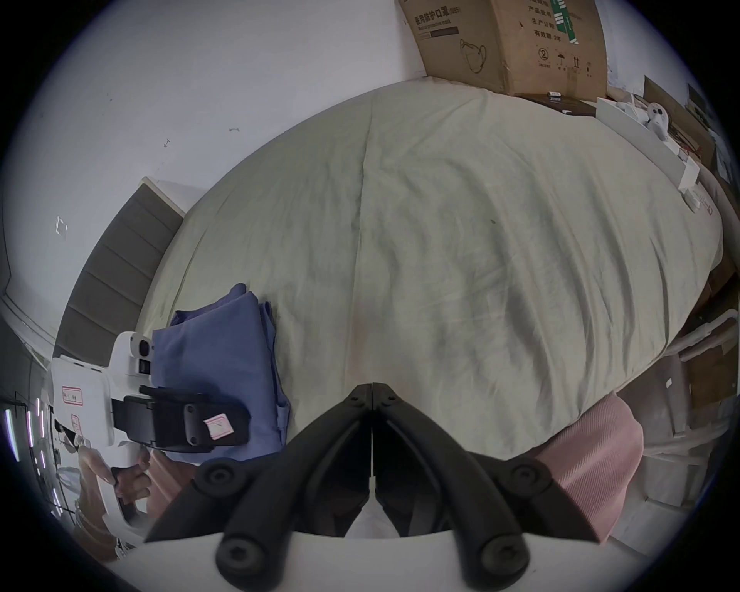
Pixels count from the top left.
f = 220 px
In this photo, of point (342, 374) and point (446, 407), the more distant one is point (342, 374).
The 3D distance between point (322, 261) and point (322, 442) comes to 20.1 cm.
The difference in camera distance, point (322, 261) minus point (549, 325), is 11.0 cm.
